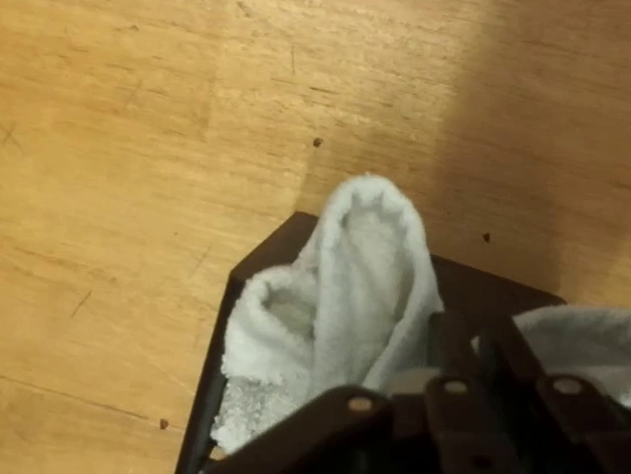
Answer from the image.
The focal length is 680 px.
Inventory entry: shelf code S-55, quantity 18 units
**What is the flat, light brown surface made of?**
Wood

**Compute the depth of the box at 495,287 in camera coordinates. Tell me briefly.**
Depth: 303 mm.

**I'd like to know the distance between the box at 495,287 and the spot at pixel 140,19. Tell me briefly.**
Estimated: 205 mm.

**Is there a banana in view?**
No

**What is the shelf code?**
S-55

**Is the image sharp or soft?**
Soft and slightly blurry

